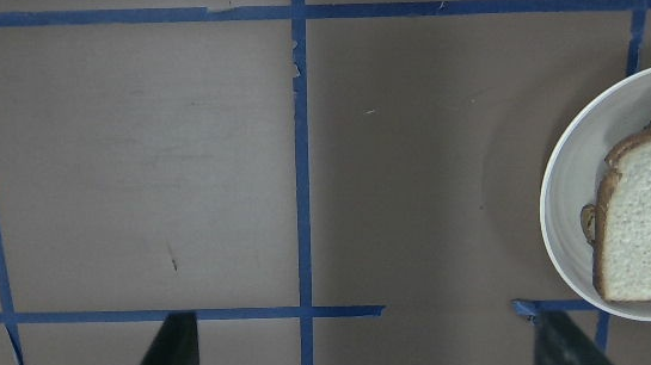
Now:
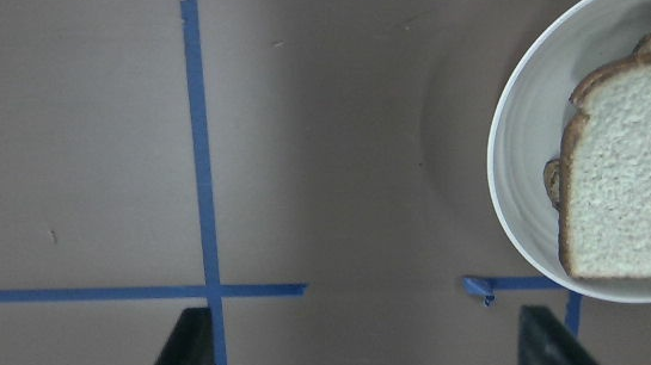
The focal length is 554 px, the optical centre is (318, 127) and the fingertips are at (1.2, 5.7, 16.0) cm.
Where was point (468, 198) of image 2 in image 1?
[519, 235]
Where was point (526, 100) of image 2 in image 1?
[567, 159]
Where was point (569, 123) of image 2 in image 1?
[604, 178]
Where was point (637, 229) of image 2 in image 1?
out of view
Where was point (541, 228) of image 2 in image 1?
[578, 260]
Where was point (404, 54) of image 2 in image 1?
[470, 121]
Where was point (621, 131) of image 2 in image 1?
[646, 186]
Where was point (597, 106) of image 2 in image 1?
[628, 167]
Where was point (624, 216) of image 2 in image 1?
[647, 252]
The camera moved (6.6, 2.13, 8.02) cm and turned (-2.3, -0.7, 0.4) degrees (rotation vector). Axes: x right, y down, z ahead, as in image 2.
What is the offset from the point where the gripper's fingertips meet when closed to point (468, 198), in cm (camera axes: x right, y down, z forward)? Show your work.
In image 1: (519, 235)
Lens distortion: small
With the camera's turn undone = (519, 235) rotated by (2.3, 0.7, -0.4) degrees = (526, 211)
Shift in x = 526 - 468 = 58 px
Pixels from centre = 526 - 318 = 208 px
Depth = (focal length · move right - pixels from centre · move ahead) / shift = (554 · 6.6 - 208 · 8.02) / 58 = (3656.4 - 1668.16) / 58 = 1988.24 / 58 = 34.3 cm
Right of the camera = (x - centre x) · depth / focal length = (468 - 318) · 34.3 / 554 = 9.3 cm
Down from the camera = (y - centre y) · depth / focal length = (198 - 127) · 34.3 / 554 = 4.4 cm
From the fingertips = (right, down, depth) - fingertips = (9.3, 4.4, 34.3) - (1.2, 5.7, 16.0) = (8.1, -1.3, 18.3) cm
Between the fingers? no
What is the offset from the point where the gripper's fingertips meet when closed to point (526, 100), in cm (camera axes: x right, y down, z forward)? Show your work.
In image 1: (567, 159)
Lens distortion: small
With the camera's turn undone = (567, 159) rotated by (2.3, 0.7, -0.4) degrees = (575, 135)
Shift in x = 575 - 526 = 49 px
Pixels from centre = 575 - 318 = 257 px
Depth = (focal length · move right - pixels from centre · move ahead) / shift = (554 · 6.6 - 257 · 8.02) / 49 = (3656.4 - 2061.14) / 49 = 1595.26 / 49 = 32.6 cm
Right of the camera = (x - centre x) · depth / focal length = (526 - 318) · 32.6 / 554 = 12.2 cm
Down from the camera = (y - centre y) · depth / focal length = (100 - 127) · 32.6 / 554 = -1.6 cm
From the fingertips = (right, down, depth) - fingertips = (12.2, -1.6, 32.6) - (1.2, 5.7, 16.0) = (11.0, -7.3, 16.6) cm
Between the fingers? no
